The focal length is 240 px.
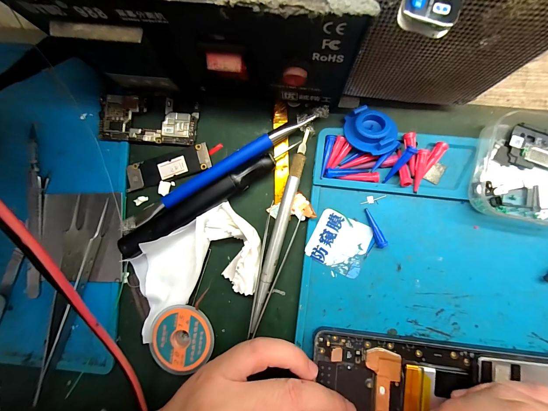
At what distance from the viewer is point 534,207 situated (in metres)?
0.15

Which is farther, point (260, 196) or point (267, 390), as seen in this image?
point (260, 196)

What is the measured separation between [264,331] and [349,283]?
68 millimetres

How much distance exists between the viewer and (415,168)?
0.16m

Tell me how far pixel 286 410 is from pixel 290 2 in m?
0.19

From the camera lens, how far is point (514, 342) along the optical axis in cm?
15.6

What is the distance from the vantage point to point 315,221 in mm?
170

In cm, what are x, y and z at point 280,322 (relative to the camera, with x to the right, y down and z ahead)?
(0.5, 8.3, 17.3)

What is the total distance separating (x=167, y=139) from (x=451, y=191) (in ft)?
0.65

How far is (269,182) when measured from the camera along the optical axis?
0.585 ft

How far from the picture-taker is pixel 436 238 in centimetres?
16.2

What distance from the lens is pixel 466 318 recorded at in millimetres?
159

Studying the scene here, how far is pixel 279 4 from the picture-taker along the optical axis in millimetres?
91

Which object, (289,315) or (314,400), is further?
(289,315)

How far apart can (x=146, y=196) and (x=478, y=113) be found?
0.24 meters

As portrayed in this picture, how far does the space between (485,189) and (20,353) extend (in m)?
0.35

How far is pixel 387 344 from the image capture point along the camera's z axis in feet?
0.52

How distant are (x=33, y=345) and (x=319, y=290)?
22.2cm

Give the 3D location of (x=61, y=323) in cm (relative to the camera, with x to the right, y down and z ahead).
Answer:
(-15.2, 8.5, 17.5)

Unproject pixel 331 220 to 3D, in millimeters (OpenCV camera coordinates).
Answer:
(40, 10, 169)
